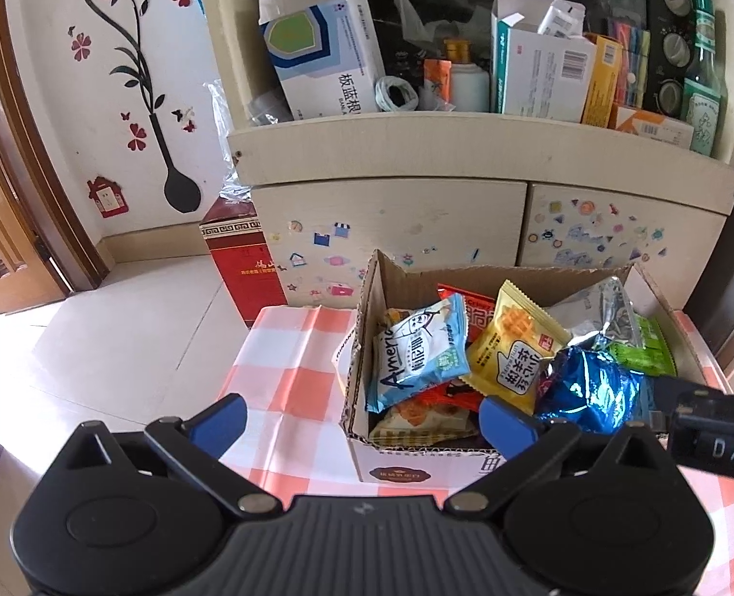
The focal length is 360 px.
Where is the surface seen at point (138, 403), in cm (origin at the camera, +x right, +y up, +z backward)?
(-50.7, -22.9, -65.6)

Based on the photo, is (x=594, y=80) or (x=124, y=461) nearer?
(x=124, y=461)

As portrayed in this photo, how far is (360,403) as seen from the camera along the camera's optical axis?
22.5 centimetres

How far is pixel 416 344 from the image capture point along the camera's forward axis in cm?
23.6

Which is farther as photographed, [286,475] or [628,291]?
[628,291]

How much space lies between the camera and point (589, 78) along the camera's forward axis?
0.681 feet

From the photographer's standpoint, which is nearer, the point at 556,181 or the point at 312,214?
the point at 556,181

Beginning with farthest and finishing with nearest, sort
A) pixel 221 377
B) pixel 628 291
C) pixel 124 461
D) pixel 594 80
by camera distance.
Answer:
pixel 221 377
pixel 628 291
pixel 594 80
pixel 124 461

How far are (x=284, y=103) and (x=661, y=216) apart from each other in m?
0.39

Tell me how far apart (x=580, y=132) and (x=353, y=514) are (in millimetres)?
315

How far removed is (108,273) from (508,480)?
1407mm

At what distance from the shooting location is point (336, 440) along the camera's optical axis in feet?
0.93

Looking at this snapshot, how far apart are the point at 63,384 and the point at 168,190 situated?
63.7cm

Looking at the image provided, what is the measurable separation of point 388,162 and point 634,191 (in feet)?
0.78

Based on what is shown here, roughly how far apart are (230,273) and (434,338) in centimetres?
52.4

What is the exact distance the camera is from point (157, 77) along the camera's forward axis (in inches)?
25.81

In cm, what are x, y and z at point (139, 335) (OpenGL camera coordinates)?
(-60.4, -9.4, -81.5)

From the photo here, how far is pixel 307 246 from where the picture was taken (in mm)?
370

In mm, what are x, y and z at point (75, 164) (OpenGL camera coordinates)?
(-949, 450, -825)

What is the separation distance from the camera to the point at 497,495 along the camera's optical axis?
60mm

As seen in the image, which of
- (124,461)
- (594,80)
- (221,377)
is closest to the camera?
(124,461)

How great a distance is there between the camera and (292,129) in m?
0.28

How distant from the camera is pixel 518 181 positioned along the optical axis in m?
0.28
